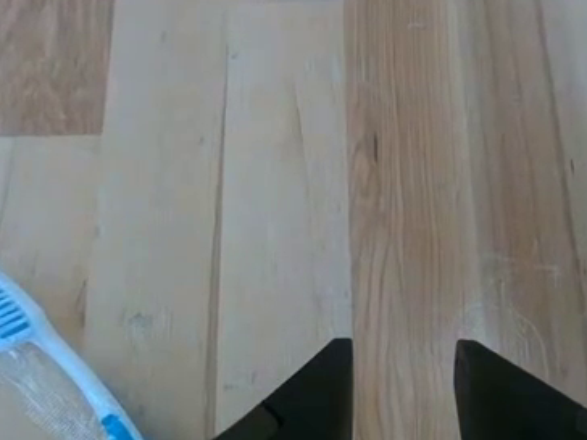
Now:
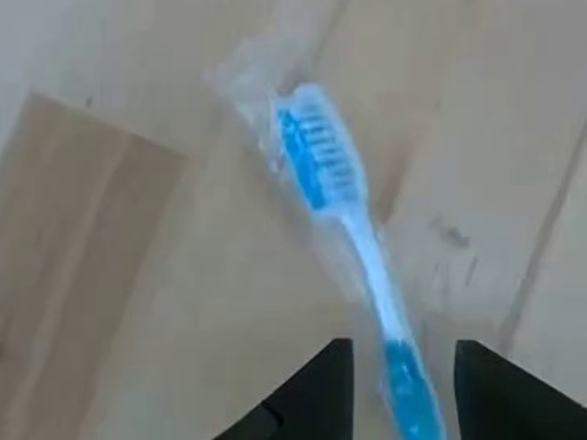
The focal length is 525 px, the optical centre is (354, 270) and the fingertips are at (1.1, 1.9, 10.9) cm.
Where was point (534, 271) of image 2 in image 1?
[215, 311]
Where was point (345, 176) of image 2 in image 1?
[17, 312]
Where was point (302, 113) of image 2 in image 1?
out of view
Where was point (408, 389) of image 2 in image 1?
out of view
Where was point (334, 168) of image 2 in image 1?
[3, 310]
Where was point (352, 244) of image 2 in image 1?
[53, 357]
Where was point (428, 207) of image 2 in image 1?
[113, 305]
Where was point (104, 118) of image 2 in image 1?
out of view
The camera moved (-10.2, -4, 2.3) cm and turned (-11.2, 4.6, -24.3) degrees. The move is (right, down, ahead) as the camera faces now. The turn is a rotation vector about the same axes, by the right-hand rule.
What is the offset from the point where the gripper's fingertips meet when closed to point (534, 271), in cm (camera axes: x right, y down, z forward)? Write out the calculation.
Match in image 1: (215, 311)
Lens distortion: small
Corrected for the turn = (215, 311) rotated by (11.2, -4.6, 24.3) degrees = (185, 138)
Shift in x = 185 - 534 = -349 px
Pixels from centre = 185 - 354 = -169 px
Depth = (focal length × move right - pixels from centre × move ahead) / shift = (525 × (-10.2) - (-169) × 2.3) / (-349) = (-5355 - (-388.7)) / (-349) = -4966.3 / (-349) = 14.2 cm
Right of the camera = (x - centre x) × depth / focal length = (534 - 354) × 14.2 / 525 = 4.9 cm
Down from the camera = (y - centre y) × depth / focal length = (271 - 270) × 14.2 / 525 = 0.0 cm
Offset = (right, down, depth) - fingertips = (4.9, 0.0, 14.2) - (1.1, 1.9, 10.9) = (3.8, -1.9, 3.3) cm
Between the fingers? no
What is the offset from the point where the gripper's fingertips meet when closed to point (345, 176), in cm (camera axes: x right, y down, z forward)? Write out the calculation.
Match in image 1: (17, 312)
Lens distortion: small
Corrected for the turn = (17, 312) rotated by (11.2, -4.6, 24.3) degrees = (-20, 46)
Shift in x = -20 - 345 = -365 px
Pixels from centre = -20 - 354 = -374 px
Depth = (focal length × move right - pixels from centre × move ahead) / shift = (525 × (-10.2) - (-374) × 2.3) / (-365) = (-5355 - (-860.2)) / (-365) = -4494.8 / (-365) = 12.3 cm
Right of the camera = (x - centre x) × depth / focal length = (345 - 354) × 12.3 / 525 = -0.2 cm
Down from the camera = (y - centre y) × depth / focal length = (176 - 270) × 12.3 / 525 = -2.2 cm
Offset = (right, down, depth) - fingertips = (-0.2, -2.2, 12.3) - (1.1, 1.9, 10.9) = (-1.3, -4.1, 1.4) cm
Between the fingers? no
